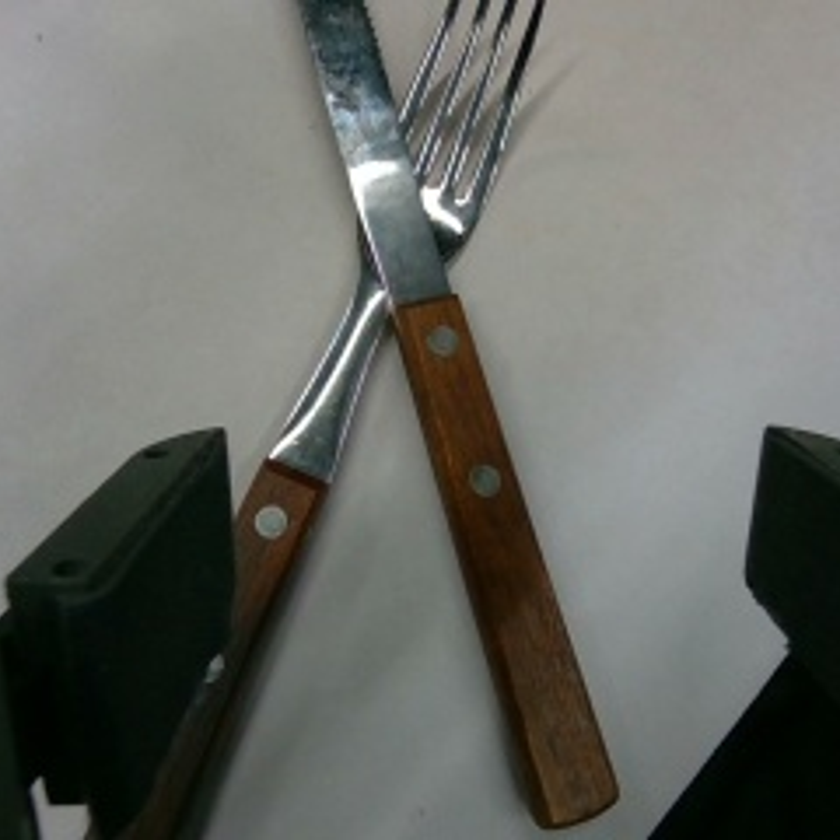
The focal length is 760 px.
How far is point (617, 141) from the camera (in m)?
0.166
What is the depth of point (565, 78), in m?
0.168
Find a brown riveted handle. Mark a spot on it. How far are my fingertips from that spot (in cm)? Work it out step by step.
Where the fingertips would meet: at (498, 471), depth ≈ 11.4 cm
Brown riveted handle: at (519, 617), depth ≈ 13.4 cm
Ahead = object depth - fingertip depth = 13.4 - 11.4 = 2.0 cm
Right of the fingertips ≈ 0.6 cm
Down from the fingertips ≈ 2.7 cm
Straight-line distance = sqrt(ahead^2 + right^2 + down^2) = sqrt(2.0^2 + 0.6^2 + 2.7^2) = 3.4 cm
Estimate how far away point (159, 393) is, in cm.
14.8
